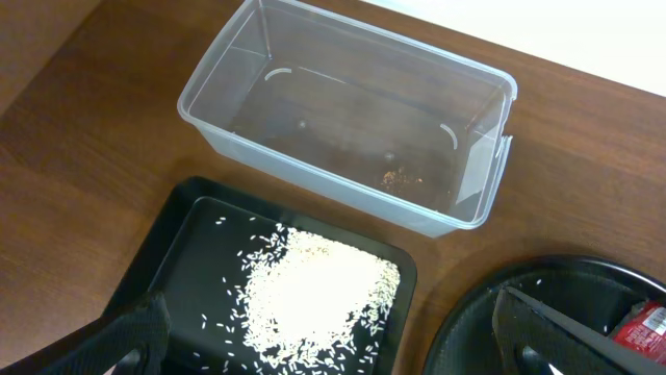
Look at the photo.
Horizontal direction for moving the red wrapper seen at x=639, y=336 to the black tray seen at x=185, y=258? (left/right)
Format: JSON
Answer: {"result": "left"}
which way does the black tray seen at x=185, y=258 move in the image to get to the red wrapper seen at x=639, y=336, up or down? Format: JSON
Answer: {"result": "down"}
